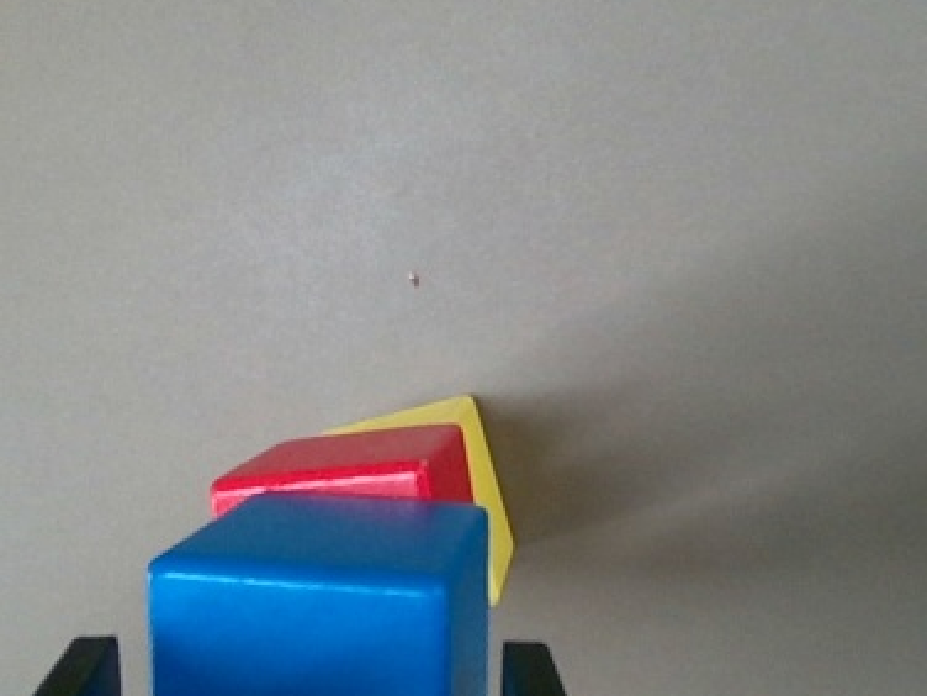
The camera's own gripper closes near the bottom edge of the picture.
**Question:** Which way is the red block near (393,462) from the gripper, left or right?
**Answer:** Right

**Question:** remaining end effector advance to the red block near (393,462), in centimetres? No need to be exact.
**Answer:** 3 cm

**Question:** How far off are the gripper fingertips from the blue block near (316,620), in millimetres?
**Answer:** 26 mm

